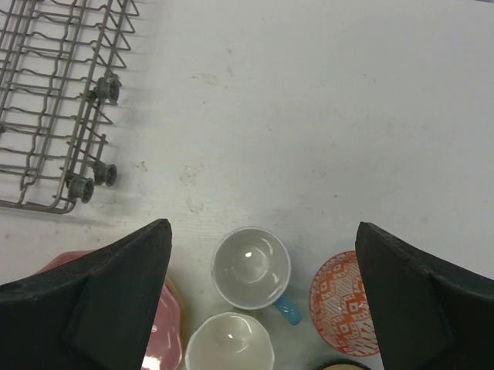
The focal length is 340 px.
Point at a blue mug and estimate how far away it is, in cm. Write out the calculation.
Location: (252, 269)
Edges: (215, 287), (290, 272)
Size in the image = sqrt((290 - 215)^2 + (287 - 272)^2) = 76 px
Actual size ≈ 7.7 cm
Depth = focal length * actual size / size in the image = 340 * 7.7 / 76 = 34.4 cm
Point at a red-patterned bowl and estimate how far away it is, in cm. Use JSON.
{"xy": [340, 316], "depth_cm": 42.3}
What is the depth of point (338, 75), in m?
0.509
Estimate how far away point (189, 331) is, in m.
0.418
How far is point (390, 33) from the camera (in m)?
0.531
